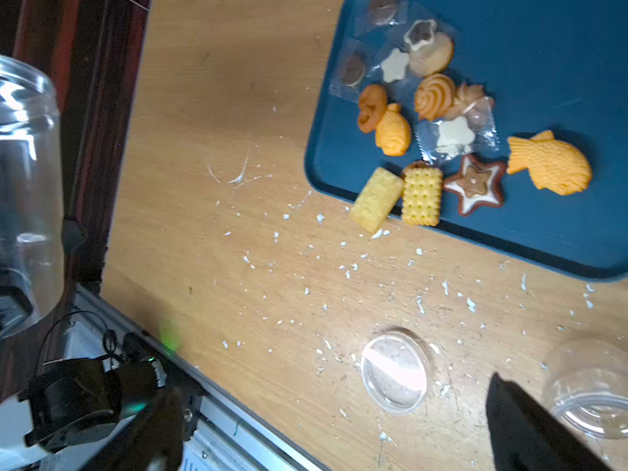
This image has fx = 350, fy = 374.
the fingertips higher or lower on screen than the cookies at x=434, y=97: lower
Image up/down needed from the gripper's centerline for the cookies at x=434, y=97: up
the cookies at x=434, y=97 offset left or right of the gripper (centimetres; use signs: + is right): 8.8
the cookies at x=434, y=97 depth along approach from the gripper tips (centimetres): 25.2
